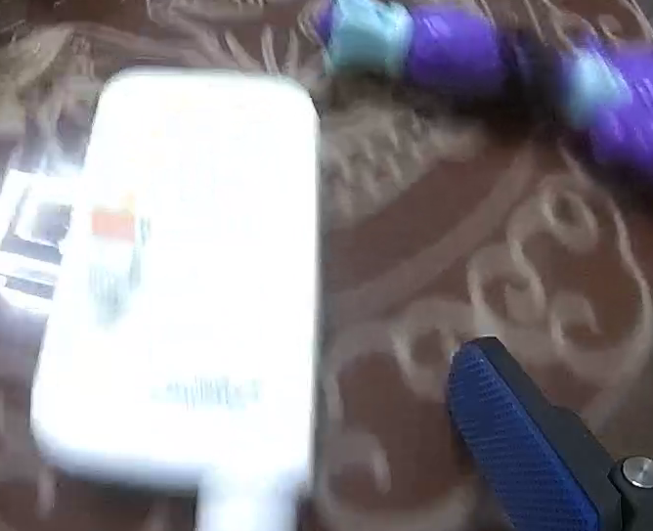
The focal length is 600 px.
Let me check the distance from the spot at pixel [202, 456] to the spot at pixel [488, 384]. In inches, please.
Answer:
2 in
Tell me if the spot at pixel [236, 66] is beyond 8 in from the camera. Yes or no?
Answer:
No
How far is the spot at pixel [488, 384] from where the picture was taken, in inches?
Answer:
4 in
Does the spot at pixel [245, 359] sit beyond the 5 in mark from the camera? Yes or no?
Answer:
No
